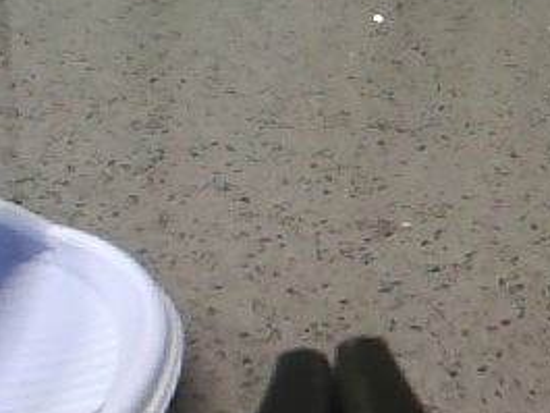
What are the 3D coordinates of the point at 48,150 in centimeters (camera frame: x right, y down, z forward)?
(-7.0, -1.8, 32.1)

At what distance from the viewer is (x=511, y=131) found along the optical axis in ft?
1.11

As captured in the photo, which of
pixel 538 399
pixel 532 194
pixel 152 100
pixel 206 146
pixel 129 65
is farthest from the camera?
pixel 129 65

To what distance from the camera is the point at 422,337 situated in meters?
0.24

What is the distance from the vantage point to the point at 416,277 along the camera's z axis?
266 mm

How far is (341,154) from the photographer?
322 millimetres

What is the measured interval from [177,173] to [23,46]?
0.379 ft

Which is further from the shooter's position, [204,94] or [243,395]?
[204,94]

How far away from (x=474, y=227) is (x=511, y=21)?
16.8cm

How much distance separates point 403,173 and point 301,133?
1.58 inches

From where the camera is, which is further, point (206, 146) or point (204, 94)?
point (204, 94)

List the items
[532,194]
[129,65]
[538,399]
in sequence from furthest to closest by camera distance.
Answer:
[129,65]
[532,194]
[538,399]

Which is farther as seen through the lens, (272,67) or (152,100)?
(272,67)

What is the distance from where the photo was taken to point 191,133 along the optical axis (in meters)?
0.33

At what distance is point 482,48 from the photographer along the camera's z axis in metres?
0.40

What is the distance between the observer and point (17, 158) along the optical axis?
0.32 m

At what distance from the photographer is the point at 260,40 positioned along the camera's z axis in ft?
1.31

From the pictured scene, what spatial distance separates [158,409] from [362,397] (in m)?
0.10

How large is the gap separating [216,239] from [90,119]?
84 mm

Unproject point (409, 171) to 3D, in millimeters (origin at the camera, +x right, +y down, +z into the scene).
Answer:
(42, -11, 313)

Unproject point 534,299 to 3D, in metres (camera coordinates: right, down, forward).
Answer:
(0.066, 0.024, 0.258)

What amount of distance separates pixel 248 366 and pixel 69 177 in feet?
0.33

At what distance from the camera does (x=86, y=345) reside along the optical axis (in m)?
0.21
